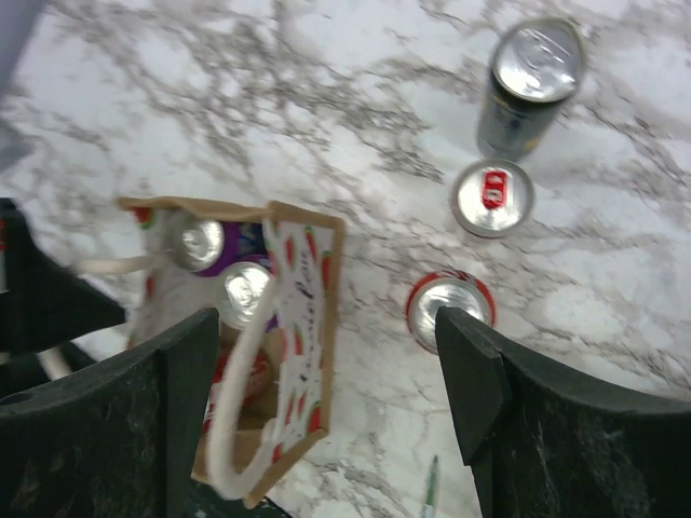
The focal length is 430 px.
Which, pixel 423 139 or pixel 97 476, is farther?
pixel 423 139

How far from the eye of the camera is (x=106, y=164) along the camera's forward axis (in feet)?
1.66

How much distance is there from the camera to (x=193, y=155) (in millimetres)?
477

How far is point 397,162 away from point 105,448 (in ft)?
1.25

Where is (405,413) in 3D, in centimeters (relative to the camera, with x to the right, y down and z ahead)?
(5.7, 15.0, 41.6)

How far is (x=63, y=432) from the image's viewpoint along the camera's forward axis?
0.06 metres

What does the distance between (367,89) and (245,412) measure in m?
0.35

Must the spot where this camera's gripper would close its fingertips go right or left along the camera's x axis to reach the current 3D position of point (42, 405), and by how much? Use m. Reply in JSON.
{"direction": "left", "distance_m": 0.043}

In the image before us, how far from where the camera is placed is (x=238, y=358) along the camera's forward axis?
200mm

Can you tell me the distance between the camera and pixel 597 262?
37.7 centimetres

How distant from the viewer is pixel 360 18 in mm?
432

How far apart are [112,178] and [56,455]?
51.8cm

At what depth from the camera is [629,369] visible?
1.212 ft

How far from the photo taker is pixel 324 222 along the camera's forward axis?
41.1 cm

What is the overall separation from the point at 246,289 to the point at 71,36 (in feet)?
1.46

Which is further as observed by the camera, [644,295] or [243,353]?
[644,295]

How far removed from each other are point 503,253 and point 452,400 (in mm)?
295

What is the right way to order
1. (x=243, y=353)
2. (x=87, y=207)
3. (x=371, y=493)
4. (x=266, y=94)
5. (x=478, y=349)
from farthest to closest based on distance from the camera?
(x=87, y=207), (x=266, y=94), (x=371, y=493), (x=243, y=353), (x=478, y=349)

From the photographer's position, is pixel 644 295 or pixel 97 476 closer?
pixel 97 476

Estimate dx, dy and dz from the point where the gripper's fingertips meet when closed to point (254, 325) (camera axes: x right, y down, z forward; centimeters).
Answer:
(-4.2, 1.5, 7.3)

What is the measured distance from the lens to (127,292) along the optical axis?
497 millimetres

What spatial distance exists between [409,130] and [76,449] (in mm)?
400

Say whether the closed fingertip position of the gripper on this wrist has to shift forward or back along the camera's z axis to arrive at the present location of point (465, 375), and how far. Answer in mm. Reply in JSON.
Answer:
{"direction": "back", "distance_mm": 34}

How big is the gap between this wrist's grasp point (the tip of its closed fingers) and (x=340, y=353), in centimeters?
29.4

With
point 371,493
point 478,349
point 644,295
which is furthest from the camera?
point 371,493

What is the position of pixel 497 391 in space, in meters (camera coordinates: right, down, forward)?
(0.033, 0.029, 0.093)

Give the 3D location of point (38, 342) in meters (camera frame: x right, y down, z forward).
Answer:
(-0.221, 0.058, 0.300)
